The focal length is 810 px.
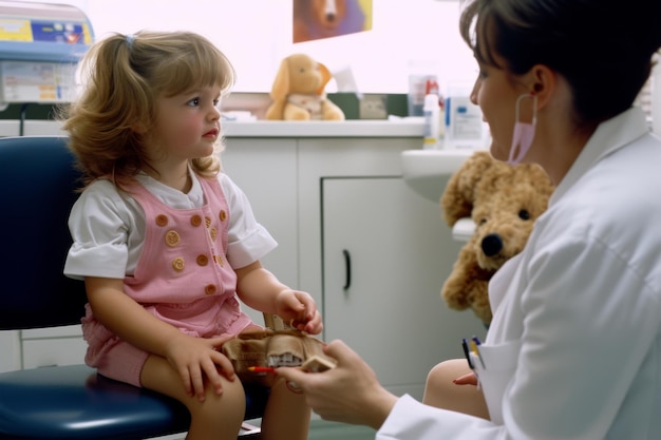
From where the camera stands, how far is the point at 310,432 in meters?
2.27

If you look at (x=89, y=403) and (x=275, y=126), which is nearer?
(x=89, y=403)

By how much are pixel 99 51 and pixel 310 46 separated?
136 centimetres

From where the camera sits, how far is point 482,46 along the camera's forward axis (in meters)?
0.92

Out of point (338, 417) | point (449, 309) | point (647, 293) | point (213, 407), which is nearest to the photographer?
point (647, 293)

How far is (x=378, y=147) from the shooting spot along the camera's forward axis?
2305 mm

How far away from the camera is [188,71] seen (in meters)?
1.31

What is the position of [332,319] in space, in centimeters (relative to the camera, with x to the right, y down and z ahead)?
(0, 28, 231)

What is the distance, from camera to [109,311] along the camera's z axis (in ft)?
4.03

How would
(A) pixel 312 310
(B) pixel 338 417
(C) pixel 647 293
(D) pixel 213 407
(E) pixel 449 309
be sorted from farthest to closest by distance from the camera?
(E) pixel 449 309 → (A) pixel 312 310 → (D) pixel 213 407 → (B) pixel 338 417 → (C) pixel 647 293

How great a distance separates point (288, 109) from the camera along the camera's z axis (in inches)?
94.0

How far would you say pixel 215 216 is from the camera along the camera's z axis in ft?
4.61

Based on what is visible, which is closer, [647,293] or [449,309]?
[647,293]

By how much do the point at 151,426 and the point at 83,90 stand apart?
60 centimetres

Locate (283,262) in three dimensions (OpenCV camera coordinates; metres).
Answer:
(-0.13, 0.12, 2.26)

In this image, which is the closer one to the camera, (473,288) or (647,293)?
(647,293)

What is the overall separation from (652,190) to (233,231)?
2.60 feet

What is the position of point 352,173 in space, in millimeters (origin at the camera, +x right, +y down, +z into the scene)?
(61, -131, 2289)

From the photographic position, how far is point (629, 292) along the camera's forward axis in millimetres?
774

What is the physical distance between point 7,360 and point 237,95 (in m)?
1.04

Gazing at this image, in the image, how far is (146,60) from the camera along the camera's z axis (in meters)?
1.32

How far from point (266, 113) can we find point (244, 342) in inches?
54.3

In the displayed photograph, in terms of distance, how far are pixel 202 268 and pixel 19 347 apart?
941 mm
